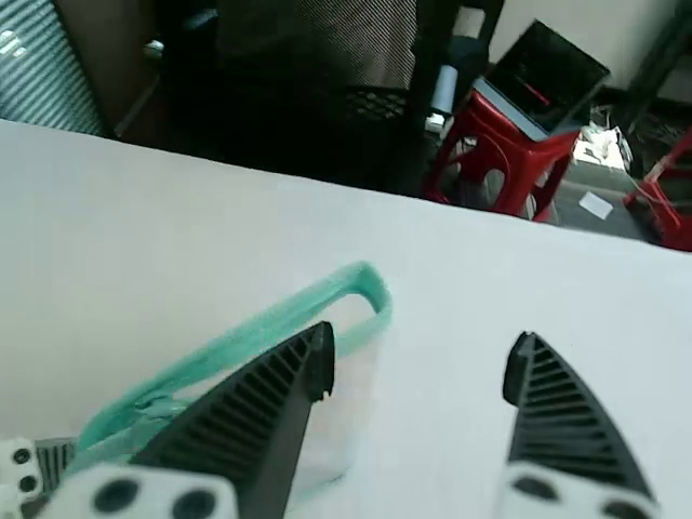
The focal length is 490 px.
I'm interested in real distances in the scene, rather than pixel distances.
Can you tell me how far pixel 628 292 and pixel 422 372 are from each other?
0.25 meters

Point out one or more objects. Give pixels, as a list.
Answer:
- pouch (277, 322)
- red stool (509, 130)
- black chair (314, 75)

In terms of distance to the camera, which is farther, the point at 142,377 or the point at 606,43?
the point at 606,43

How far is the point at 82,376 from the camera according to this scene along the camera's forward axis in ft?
1.17

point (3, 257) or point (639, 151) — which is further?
point (639, 151)

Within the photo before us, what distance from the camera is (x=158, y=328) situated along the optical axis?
15.38 inches

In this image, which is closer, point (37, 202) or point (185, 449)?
point (185, 449)

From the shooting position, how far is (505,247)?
50.8 cm

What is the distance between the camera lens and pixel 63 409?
13.46 inches

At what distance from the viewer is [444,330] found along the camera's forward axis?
0.43m

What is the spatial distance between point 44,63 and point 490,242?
98.6 centimetres

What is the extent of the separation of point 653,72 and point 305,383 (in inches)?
97.35

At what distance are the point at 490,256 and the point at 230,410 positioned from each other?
43.1 cm

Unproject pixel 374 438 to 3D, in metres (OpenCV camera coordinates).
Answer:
(0.013, 0.135, 0.368)

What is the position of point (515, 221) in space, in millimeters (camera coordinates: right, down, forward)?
(173, -43, 536)

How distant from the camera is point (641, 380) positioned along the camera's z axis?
17.33 inches

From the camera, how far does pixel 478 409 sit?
39.6 cm

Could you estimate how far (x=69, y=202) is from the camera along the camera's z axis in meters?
0.45
